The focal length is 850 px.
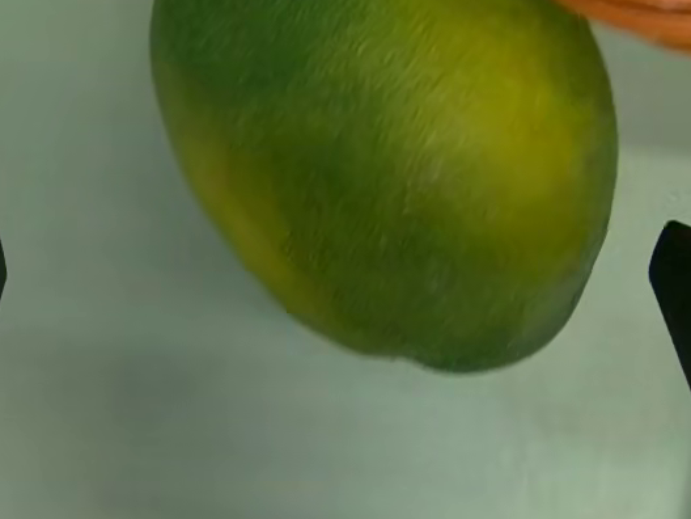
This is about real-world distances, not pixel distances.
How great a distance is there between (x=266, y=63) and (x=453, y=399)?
0.094 m

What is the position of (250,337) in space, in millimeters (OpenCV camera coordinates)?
(-20, 16, 176)

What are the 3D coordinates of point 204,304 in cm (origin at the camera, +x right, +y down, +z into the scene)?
(-3.0, 0.9, 17.5)

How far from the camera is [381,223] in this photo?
113mm

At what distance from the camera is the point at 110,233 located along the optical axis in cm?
17.3

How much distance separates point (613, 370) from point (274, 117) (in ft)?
0.337

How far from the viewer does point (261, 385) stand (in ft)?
0.583

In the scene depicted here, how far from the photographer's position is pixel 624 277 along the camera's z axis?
0.585ft

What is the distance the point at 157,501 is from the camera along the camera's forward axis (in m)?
0.180

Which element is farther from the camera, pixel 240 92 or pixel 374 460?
pixel 374 460

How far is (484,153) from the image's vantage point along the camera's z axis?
0.111 meters

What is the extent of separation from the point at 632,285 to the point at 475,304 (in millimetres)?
74

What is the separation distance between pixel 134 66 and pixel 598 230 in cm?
9.6

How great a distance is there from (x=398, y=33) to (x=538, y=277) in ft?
0.124

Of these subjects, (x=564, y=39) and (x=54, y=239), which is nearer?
(x=564, y=39)

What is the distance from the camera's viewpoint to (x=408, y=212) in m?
0.112

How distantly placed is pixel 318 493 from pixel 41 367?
0.065 meters

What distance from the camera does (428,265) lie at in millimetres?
114

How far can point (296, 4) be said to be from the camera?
4.27 inches

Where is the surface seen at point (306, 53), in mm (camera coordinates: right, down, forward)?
(-5, -26, 109)

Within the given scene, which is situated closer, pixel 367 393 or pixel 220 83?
pixel 220 83
